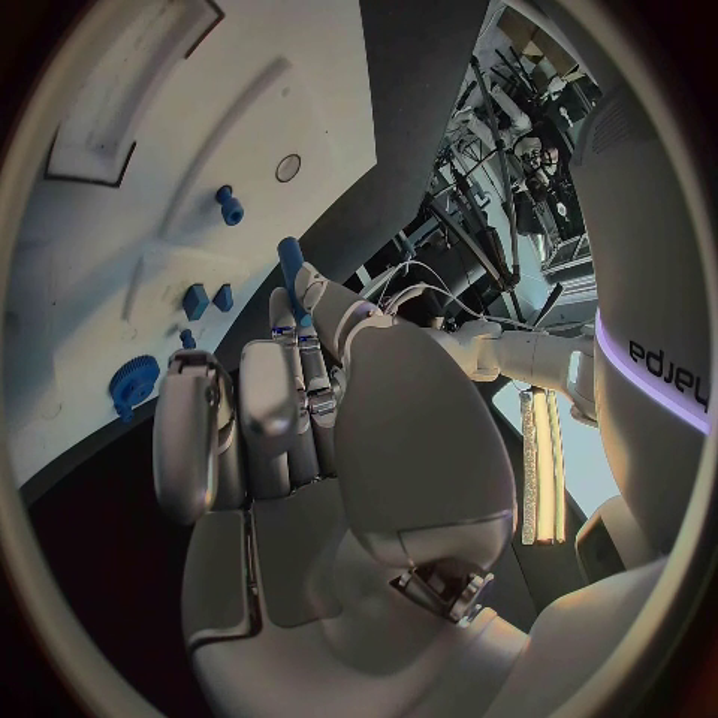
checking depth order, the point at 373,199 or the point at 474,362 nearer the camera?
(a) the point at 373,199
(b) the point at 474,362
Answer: (a) the point at 373,199
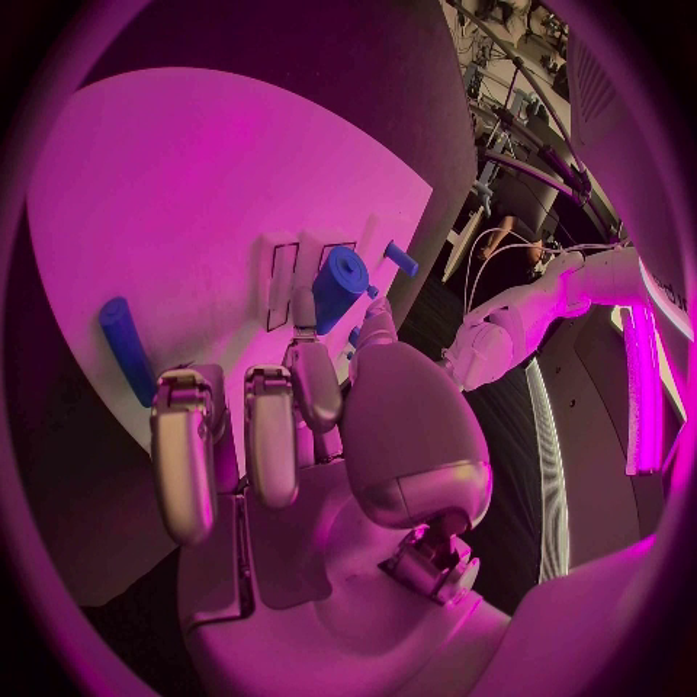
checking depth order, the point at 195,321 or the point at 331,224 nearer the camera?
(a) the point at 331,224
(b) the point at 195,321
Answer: (b) the point at 195,321
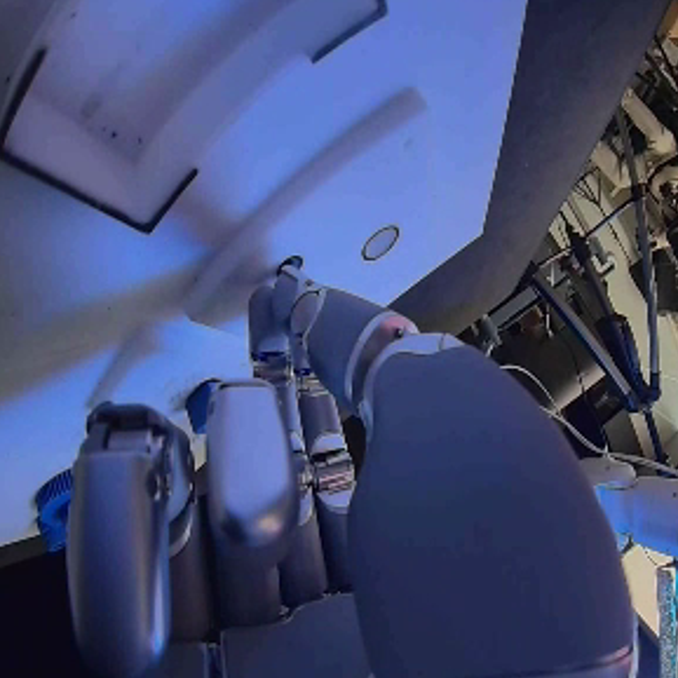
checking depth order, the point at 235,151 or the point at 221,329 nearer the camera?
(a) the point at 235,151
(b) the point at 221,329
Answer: (a) the point at 235,151
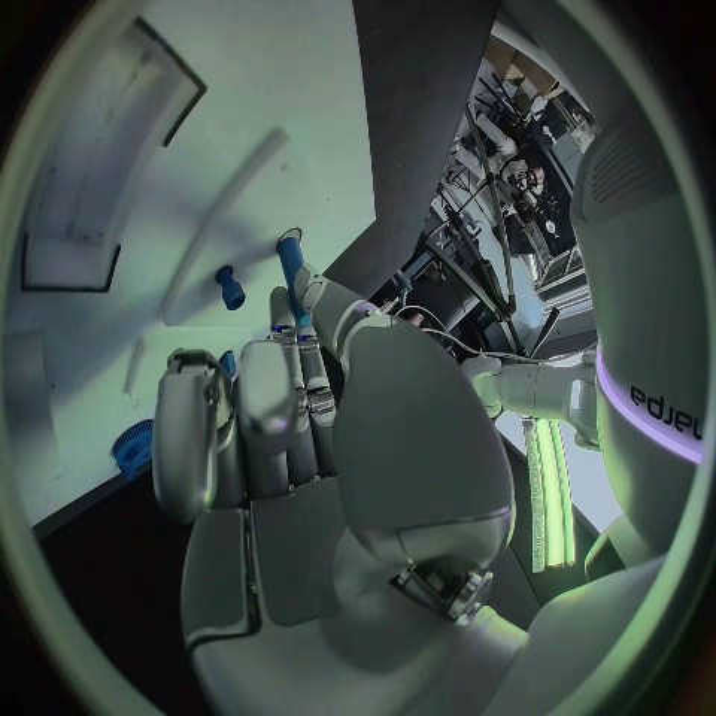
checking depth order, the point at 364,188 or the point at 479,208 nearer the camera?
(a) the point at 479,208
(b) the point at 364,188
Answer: (b) the point at 364,188
